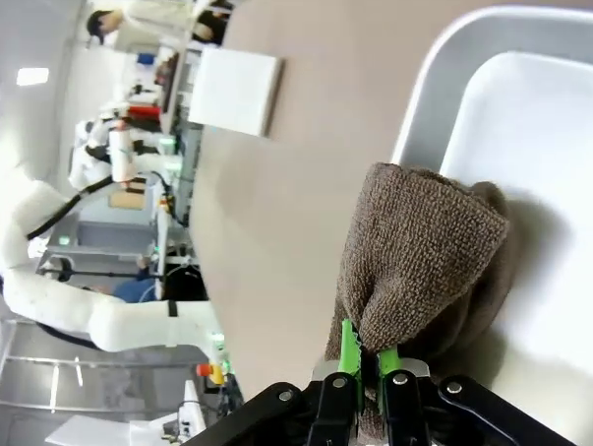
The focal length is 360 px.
(1) What's the as-the-crow-flies distance from the cloth located at x=421, y=256 to the point at x=245, y=276? Reply in plain English.
Solution: Somewhere around 0.392 meters.
(2) Depth to the point at x=380, y=255, please. Reply in plain English.
Solution: I'd estimate 0.123 meters.
(3) farther from camera: the cloth located at x=421, y=256 or the point at x=535, y=213? Reply in plain English.
Solution: I'd go with the point at x=535, y=213.
(4) If I'm looking through this camera, how far away is the point at x=246, y=151? Reply in plain English.
Solution: About 0.529 meters from the camera.
(5) Distance from the point at x=331, y=233 to the point at x=97, y=158? Reply in plain English.
Solution: They're about 0.801 meters apart.
(6) Compute the depth of the point at x=382, y=370 in camera coordinates. Reply in plain English.
Solution: Its depth is about 0.104 meters.
(7) Determine whether the point at x=245, y=276 is positioned farther from the camera than the point at x=331, y=233. True or false?
Solution: True
